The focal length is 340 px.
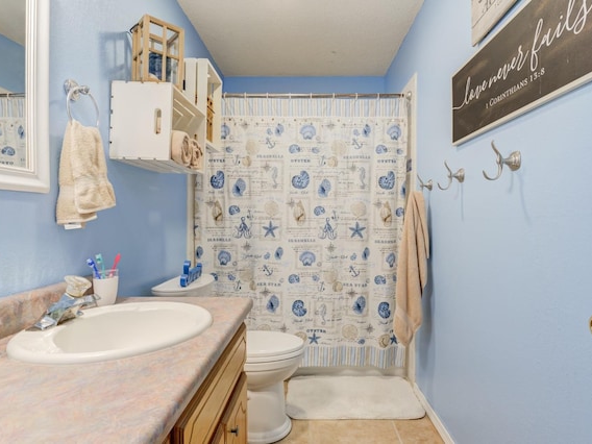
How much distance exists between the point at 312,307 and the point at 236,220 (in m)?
0.78

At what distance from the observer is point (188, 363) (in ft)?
2.22

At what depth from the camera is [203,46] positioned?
2541 millimetres

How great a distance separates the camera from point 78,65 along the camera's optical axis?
1.17 meters

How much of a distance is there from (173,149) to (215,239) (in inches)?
39.3

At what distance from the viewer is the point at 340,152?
222 centimetres

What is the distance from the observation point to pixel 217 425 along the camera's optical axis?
0.88 m

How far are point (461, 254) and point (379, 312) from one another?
0.90 meters

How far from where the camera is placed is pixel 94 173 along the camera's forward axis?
110cm

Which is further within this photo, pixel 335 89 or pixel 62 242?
pixel 335 89

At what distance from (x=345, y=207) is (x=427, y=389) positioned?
1179mm

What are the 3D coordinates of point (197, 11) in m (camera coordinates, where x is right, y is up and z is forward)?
(-0.62, 1.32, 2.15)

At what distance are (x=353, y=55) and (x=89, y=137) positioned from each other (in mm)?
2189

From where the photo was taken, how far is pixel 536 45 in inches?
38.4

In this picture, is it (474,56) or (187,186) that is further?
(187,186)

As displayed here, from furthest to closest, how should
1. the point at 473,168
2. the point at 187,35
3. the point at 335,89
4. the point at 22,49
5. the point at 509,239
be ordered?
the point at 335,89, the point at 187,35, the point at 473,168, the point at 509,239, the point at 22,49

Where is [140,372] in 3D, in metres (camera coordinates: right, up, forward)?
(-0.29, -0.28, 0.63)

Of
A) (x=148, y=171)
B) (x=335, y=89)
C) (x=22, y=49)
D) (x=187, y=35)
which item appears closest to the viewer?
(x=22, y=49)

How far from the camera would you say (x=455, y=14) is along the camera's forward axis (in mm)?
1515

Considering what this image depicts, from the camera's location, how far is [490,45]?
120cm

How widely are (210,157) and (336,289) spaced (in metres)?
1.22

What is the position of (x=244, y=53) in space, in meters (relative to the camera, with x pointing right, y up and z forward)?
(-0.40, 1.33, 2.68)

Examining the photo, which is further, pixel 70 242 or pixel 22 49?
pixel 70 242
